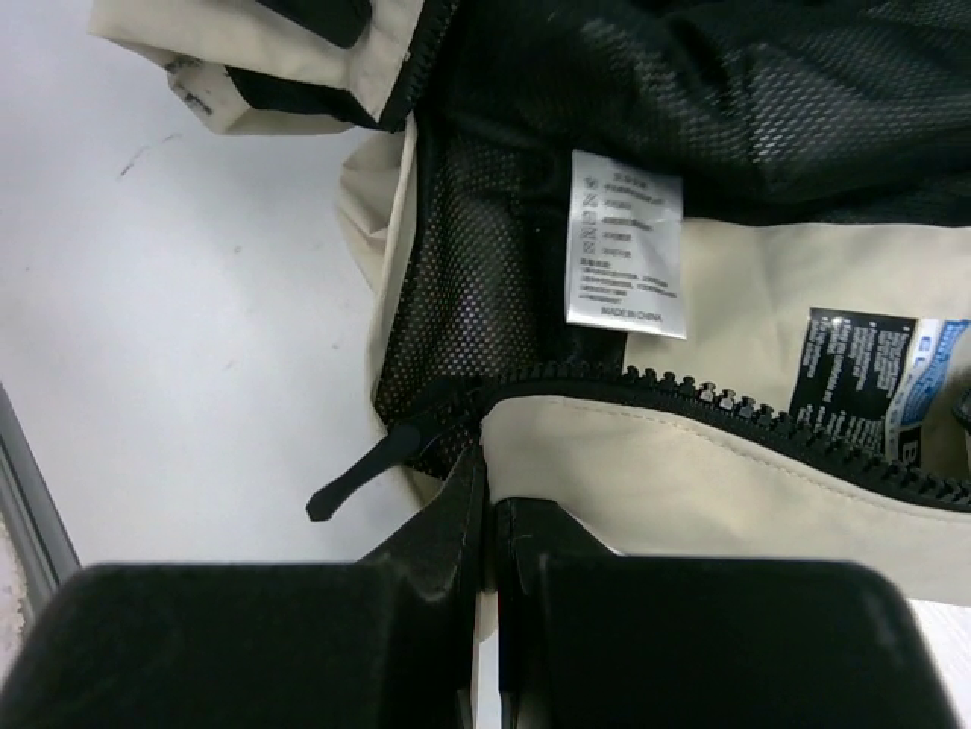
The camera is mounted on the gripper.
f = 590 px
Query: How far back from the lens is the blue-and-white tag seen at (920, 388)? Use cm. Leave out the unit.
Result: 19.1
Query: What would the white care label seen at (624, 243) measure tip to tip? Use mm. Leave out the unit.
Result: 53
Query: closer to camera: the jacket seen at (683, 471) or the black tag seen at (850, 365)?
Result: jacket
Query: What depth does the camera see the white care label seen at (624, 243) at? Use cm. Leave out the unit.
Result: 18.5
